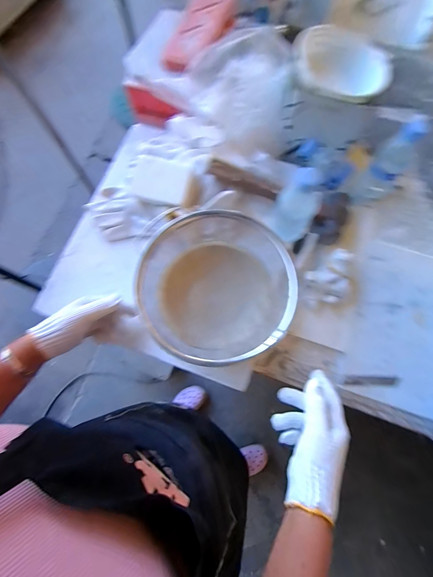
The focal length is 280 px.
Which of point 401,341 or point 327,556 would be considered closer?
point 327,556

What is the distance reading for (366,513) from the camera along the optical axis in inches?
48.51

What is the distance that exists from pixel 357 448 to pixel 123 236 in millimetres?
1317

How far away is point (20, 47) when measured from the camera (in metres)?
1.976

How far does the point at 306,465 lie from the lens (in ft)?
1.076

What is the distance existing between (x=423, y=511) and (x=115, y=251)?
162.3 centimetres

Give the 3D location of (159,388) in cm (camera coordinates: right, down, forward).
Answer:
(-27.1, 47.7, 134.2)

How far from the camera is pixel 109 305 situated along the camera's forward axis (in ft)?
1.475

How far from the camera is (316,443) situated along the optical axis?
33.3 centimetres

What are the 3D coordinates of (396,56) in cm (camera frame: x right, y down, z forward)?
(45.1, -58.0, 70.7)

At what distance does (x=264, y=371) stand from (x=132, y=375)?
97.9 centimetres

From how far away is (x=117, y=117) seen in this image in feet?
5.539

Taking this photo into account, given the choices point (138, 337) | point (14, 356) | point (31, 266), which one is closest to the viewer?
point (14, 356)

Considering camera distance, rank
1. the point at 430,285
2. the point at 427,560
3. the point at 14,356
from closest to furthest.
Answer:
the point at 14,356, the point at 430,285, the point at 427,560

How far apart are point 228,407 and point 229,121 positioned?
3.730ft

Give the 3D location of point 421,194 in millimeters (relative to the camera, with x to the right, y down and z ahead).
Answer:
(457, -209, 628)

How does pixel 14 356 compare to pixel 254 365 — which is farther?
pixel 254 365

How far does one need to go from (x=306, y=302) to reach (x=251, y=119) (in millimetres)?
373

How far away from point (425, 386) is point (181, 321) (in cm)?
44.8

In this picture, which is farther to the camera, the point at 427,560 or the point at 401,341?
the point at 427,560

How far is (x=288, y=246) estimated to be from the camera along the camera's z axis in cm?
55.7

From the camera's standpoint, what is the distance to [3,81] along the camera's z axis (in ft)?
5.370

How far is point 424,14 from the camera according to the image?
0.690m
